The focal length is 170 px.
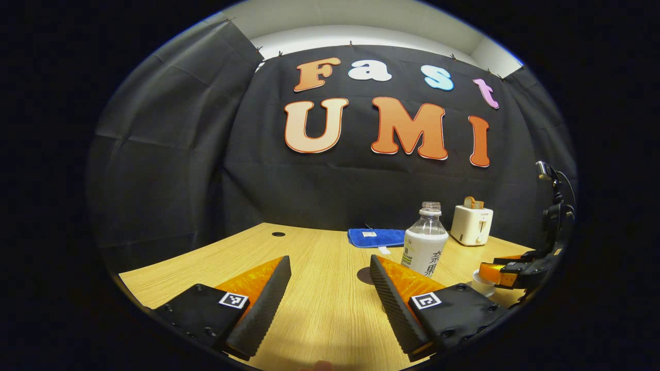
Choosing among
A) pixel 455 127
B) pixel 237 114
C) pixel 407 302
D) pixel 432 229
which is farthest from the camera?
pixel 237 114

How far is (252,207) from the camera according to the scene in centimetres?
83.4

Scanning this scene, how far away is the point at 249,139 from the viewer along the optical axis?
829 millimetres

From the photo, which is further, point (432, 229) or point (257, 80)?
point (257, 80)

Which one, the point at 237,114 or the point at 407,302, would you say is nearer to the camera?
the point at 407,302

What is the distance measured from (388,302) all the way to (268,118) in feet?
3.221

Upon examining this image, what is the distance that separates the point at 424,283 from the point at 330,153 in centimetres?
67.8

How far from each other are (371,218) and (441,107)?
2.415ft

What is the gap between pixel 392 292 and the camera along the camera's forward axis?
75 mm

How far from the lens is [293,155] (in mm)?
745

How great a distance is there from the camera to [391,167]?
0.667 m

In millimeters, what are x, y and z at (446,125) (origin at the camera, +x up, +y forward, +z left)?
(356, 611, -581)

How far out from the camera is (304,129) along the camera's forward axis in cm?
75.0

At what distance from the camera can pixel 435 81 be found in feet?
2.049

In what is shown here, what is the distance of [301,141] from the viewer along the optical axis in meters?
0.748

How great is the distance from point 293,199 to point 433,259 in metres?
0.657

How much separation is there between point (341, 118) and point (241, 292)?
780 millimetres

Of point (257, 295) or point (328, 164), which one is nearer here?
point (257, 295)

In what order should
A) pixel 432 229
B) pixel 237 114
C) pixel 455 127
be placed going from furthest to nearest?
pixel 237 114 > pixel 455 127 > pixel 432 229

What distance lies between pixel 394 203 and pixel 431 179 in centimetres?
21.9

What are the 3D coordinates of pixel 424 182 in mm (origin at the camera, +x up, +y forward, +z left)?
(30, 649, -422)

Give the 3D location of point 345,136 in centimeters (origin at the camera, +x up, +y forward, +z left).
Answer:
(26.3, 69.4, -7.1)

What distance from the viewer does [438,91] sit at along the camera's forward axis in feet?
1.985
